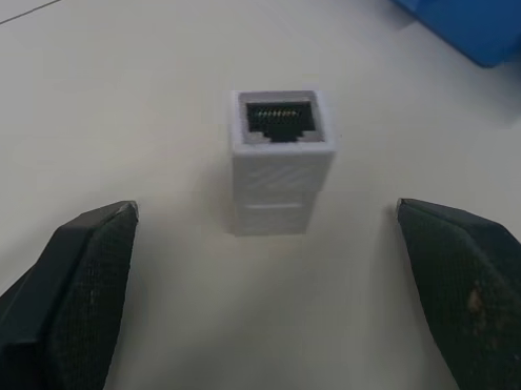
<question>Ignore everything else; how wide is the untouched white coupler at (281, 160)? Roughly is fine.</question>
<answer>Approximately 2 centimeters</answer>
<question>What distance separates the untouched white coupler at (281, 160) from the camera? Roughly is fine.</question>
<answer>Approximately 8 centimeters</answer>
